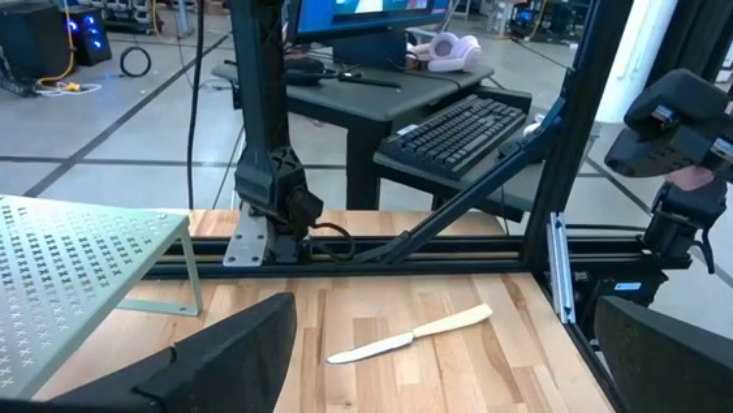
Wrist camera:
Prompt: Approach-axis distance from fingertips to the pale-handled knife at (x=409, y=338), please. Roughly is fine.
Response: 13 inches or so.

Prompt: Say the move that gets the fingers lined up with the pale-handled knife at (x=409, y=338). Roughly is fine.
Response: I'd say 0 inches to the left and 9 inches down.

